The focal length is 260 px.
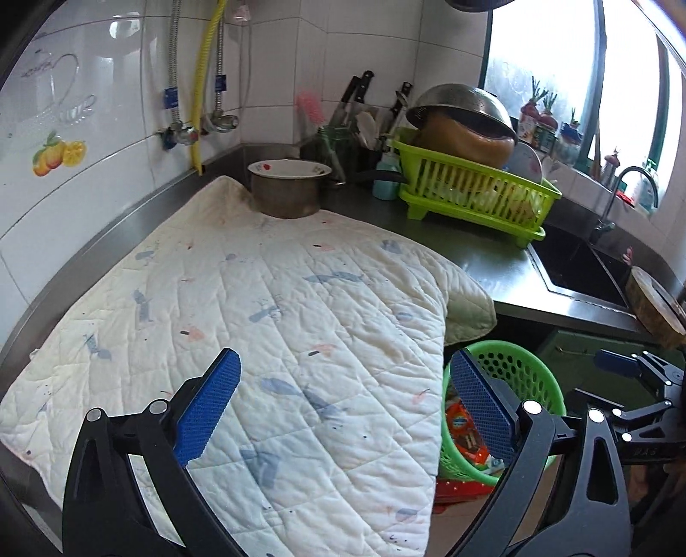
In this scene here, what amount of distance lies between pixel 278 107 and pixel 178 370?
61.2 cm

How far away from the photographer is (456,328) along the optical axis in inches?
19.44

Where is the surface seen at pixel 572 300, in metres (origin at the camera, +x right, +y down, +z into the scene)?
(0.518, 0.053, 0.435)

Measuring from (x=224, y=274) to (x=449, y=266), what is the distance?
1.269ft

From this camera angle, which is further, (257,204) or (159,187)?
(257,204)

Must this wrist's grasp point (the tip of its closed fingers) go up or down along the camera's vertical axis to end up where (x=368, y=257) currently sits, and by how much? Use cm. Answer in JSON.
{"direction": "up", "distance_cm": 6.8}

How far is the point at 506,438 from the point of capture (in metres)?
0.06

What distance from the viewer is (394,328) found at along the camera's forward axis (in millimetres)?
339

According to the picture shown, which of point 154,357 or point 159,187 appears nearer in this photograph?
point 154,357

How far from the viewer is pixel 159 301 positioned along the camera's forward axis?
0.34 m

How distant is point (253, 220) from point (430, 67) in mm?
670

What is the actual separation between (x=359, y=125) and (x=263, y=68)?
31.2 centimetres

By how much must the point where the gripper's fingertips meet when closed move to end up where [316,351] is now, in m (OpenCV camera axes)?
(-0.035, 0.055, 0.180)

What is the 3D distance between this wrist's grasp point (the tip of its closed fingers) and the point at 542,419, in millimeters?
97

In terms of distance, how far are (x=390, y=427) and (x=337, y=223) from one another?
40.1 cm

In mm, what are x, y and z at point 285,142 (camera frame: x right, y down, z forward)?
(-155, -351, 612)

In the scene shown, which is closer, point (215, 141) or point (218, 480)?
point (218, 480)

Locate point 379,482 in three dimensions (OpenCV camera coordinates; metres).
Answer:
(0.032, 0.198, 0.197)

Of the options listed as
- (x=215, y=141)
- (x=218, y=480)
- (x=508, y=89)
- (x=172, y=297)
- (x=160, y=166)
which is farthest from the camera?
(x=508, y=89)

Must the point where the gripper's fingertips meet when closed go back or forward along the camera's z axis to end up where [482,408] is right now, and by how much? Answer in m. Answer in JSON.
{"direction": "back", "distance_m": 0.052}

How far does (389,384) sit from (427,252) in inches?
11.00

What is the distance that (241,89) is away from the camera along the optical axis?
514mm

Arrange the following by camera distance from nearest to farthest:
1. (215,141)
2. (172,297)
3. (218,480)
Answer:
(218,480) → (172,297) → (215,141)

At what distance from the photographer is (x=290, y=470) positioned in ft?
0.66

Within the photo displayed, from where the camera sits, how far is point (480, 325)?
469mm

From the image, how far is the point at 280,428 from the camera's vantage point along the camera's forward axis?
9.20 inches

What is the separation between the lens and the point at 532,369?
1.279 feet
